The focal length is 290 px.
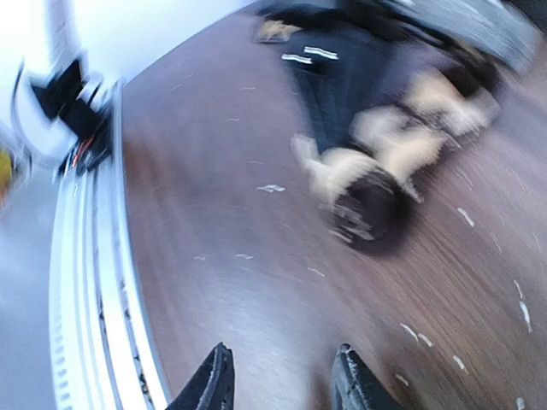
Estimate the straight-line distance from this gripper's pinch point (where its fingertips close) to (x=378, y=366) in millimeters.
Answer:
56

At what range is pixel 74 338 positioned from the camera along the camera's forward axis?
18.2 cm

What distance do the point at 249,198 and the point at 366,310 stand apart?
109 mm

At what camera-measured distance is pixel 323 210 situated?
175mm

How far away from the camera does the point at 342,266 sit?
0.152 m

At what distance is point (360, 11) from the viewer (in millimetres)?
110

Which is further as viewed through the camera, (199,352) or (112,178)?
(112,178)

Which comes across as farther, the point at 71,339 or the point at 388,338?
the point at 71,339

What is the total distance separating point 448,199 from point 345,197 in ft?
0.231

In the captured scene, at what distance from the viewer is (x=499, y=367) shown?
0.300ft

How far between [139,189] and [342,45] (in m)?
0.220

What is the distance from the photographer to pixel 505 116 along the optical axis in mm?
161

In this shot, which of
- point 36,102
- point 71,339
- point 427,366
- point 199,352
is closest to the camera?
point 427,366

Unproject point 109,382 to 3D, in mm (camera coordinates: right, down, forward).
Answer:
(-118, 126, 153)

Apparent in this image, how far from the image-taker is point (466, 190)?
0.146 metres

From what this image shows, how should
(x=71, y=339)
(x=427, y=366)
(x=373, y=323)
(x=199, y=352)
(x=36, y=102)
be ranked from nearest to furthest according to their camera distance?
1. (x=427, y=366)
2. (x=373, y=323)
3. (x=199, y=352)
4. (x=71, y=339)
5. (x=36, y=102)

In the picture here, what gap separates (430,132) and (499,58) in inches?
3.52

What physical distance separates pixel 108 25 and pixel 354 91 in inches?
22.83

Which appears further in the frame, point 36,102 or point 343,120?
point 36,102

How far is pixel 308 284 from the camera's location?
152mm

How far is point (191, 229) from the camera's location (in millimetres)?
205

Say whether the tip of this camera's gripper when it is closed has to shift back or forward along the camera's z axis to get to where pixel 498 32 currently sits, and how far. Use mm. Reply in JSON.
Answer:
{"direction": "back", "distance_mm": 17}

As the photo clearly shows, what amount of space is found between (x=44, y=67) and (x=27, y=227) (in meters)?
0.239

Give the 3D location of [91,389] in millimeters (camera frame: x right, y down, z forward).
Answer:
(-138, 138, 152)

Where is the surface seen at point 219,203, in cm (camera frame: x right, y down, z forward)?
(-4.3, 0.0, 20.9)

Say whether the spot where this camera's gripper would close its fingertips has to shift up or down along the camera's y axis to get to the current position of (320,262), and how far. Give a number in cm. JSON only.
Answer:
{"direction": "up", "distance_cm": 2.2}

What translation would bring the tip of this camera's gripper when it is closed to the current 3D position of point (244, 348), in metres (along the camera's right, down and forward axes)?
(-0.020, 0.024, 0.052)
